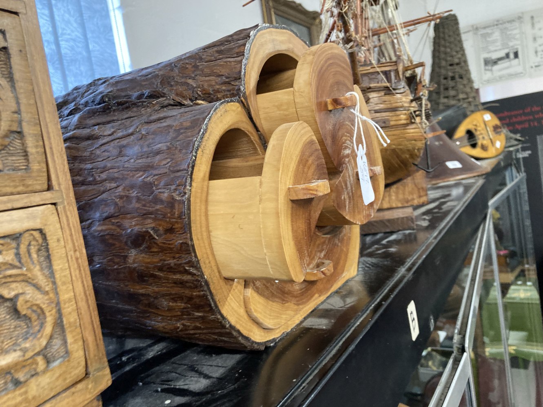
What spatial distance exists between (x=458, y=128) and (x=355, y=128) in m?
1.91

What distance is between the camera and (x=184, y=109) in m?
0.46

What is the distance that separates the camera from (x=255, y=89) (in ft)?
1.80

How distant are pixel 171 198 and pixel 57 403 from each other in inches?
7.5

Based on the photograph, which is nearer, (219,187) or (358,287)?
(219,187)

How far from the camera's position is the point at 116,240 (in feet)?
1.44

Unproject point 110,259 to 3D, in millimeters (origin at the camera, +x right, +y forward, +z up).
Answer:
(-179, 455, -63)

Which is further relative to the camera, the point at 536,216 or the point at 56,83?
the point at 536,216

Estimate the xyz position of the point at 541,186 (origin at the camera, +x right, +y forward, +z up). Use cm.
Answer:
(191, 290, 12)

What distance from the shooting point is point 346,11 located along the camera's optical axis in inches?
42.3

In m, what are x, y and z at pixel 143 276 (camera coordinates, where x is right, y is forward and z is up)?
(-0.14, 0.44, -0.08)

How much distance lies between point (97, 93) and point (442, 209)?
3.40 ft

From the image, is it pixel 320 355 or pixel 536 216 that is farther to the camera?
pixel 536 216

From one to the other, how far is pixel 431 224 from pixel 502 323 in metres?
0.61

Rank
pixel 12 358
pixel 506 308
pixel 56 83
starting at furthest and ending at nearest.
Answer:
pixel 506 308 → pixel 56 83 → pixel 12 358

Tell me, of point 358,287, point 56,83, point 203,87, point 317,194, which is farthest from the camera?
point 56,83

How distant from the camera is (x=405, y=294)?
0.68 meters

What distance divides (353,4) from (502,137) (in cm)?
175

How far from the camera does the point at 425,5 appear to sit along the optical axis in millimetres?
3078

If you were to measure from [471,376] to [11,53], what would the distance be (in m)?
0.94

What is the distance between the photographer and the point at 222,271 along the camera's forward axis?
1.42 ft

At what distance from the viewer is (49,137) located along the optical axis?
1.07 feet

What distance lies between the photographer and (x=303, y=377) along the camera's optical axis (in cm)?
42
